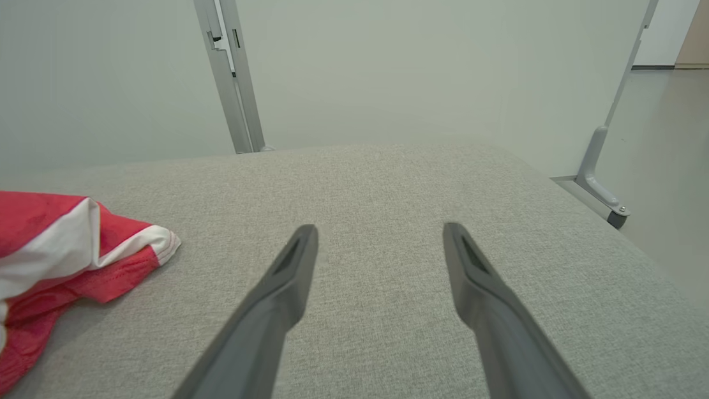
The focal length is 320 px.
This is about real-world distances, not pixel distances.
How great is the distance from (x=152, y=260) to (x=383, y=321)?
18.2 cm

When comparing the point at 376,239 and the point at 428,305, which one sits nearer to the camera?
the point at 428,305

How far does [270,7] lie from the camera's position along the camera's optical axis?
653 millimetres

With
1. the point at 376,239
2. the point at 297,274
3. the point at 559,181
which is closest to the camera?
the point at 297,274

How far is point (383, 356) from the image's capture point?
194 millimetres

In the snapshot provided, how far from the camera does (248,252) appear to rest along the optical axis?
0.269 m

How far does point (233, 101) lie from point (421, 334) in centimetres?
69.8

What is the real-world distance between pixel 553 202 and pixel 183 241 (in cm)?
38.1

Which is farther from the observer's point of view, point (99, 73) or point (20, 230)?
point (99, 73)

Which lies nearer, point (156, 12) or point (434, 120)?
point (156, 12)

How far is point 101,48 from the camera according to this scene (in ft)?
2.103

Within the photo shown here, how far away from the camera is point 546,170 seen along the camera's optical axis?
94.5 centimetres

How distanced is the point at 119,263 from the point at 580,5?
38.58 inches

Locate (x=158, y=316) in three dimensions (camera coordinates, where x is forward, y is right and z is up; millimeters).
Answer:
(218, -136, -82)

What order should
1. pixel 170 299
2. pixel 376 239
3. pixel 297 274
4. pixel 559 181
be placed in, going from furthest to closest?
pixel 559 181, pixel 376 239, pixel 170 299, pixel 297 274

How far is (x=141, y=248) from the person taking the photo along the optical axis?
0.242m

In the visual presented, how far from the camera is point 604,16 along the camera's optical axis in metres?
0.716

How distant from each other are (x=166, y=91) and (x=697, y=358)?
894 mm

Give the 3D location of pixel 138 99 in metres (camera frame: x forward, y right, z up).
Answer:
(0.701, -0.475, 0.219)

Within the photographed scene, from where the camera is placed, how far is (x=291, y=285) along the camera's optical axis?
0.271ft

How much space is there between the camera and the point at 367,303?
225mm

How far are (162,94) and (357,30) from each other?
1.478ft

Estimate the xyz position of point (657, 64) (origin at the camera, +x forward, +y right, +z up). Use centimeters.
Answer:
(262.7, 272.7, 122.5)
